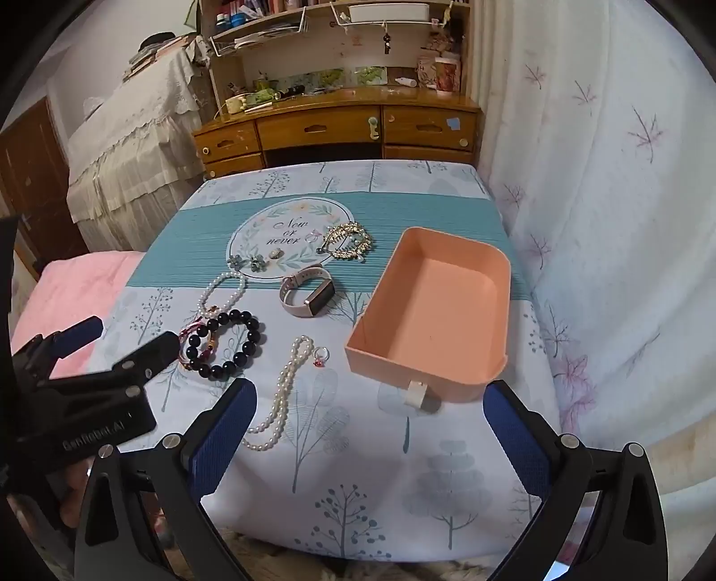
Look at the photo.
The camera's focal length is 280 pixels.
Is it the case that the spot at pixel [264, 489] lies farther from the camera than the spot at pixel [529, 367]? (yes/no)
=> no
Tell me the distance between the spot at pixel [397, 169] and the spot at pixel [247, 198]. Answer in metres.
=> 0.311 metres
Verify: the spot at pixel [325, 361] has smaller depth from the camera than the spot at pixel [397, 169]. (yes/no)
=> yes
